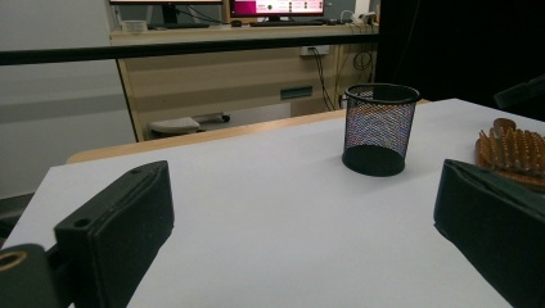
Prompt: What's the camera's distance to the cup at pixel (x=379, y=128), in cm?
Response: 32.6 centimeters

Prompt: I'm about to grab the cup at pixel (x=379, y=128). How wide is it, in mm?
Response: 77 millimeters

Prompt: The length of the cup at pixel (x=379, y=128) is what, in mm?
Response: 126 millimeters

